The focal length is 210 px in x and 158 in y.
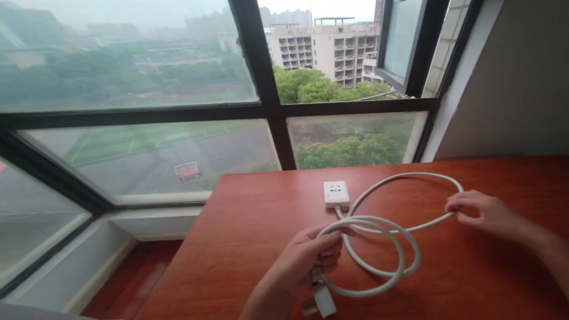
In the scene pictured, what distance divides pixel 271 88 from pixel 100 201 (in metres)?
1.10

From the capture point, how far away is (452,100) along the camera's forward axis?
53.1 cm

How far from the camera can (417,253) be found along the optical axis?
0.937ft

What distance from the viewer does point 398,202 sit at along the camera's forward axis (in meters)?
0.45

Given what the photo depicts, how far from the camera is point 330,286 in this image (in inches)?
12.15

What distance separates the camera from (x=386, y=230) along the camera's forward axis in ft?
0.97

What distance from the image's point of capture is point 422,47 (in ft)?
1.70

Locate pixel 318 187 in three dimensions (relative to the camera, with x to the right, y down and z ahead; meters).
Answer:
(0.091, 0.098, 0.561)

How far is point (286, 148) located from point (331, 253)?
1.798 feet

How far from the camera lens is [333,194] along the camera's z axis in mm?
470

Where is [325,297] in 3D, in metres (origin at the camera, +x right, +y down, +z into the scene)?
(0.056, 0.243, 0.289)

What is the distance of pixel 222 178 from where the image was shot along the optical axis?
24.66 inches

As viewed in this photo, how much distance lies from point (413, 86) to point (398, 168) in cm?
35.3

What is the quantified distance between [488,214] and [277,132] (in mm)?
609

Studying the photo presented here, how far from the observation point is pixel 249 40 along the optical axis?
52.2 cm

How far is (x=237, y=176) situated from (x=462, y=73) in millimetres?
710

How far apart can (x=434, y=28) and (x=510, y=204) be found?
60.1cm

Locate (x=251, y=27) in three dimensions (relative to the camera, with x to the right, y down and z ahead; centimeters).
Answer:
(-7.5, -40.9, 50.0)
